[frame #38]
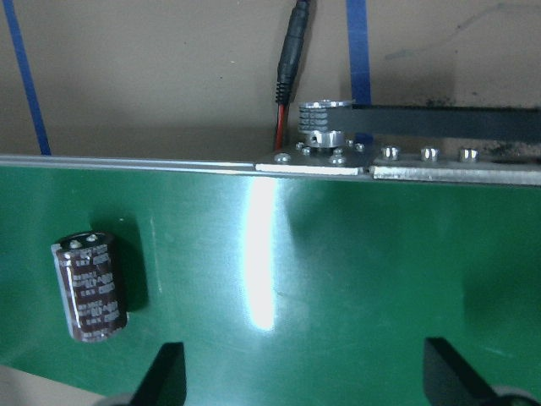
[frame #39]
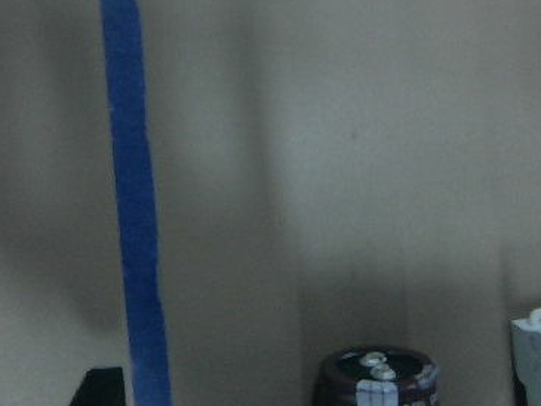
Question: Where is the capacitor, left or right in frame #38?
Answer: Left

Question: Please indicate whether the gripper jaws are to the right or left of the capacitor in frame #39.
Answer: Left

